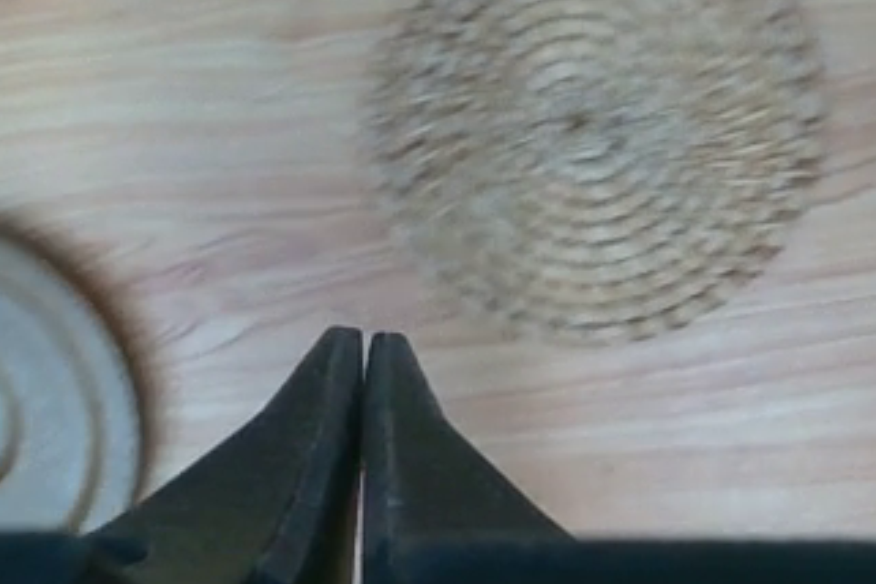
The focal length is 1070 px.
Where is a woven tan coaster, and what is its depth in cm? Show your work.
Pixel: (596, 105)
Endpoints: (423, 1), (778, 241)
Size in pixels = √((778 - 423)² + (241 - 1)²) = 429 px
Actual size ≈ 10.2 cm
Distance = focal length · actual size / size in pixels = 1070 · 10.2 / 429 = 25.4 cm
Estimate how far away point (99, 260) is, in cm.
27.9
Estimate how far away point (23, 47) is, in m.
0.275
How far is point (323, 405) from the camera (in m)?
0.111
